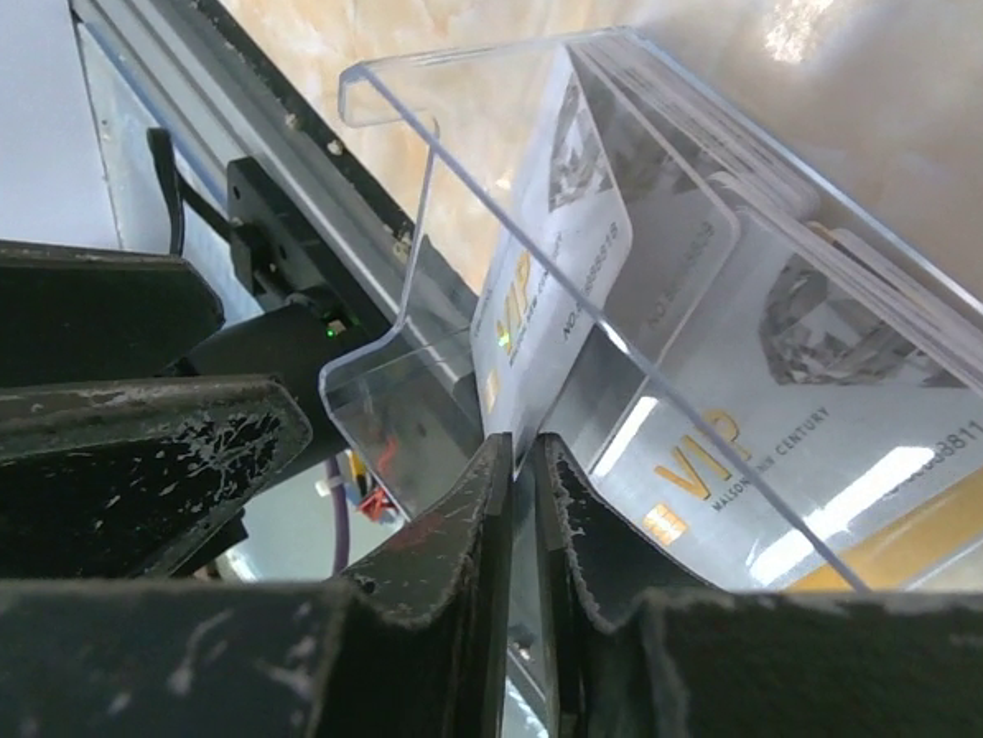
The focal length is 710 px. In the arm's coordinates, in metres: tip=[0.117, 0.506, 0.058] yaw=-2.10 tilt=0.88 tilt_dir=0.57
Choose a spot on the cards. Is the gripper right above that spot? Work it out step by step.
Cards: pixel (819, 425)
Where the gripper would land: (570, 420)
Gap right in the picture ≈ 0.052 m
Gap up in the picture ≈ 0.022 m
Picture right, in the arm's axes = (cos(yaw), sin(yaw)) = (cos(-2.10), sin(-2.10)) = (-0.505, -0.863)
Picture up, in the arm's axes = (-sin(yaw), cos(yaw)) = (0.863, -0.505)
Move = gap right · picture right + gap up · picture up = 0.052 · (-0.505, -0.863) + 0.022 · (0.863, -0.505) = (-0.007, -0.056) m
Goal = tip + move = (0.117, 0.506) + (-0.007, -0.056) = (0.110, 0.450) m
Distance to move = √((-0.007)² + (-0.056)²) = 0.056 m
Lined up (within 0.02 m)? 0.056 ≥ 0.02, so no
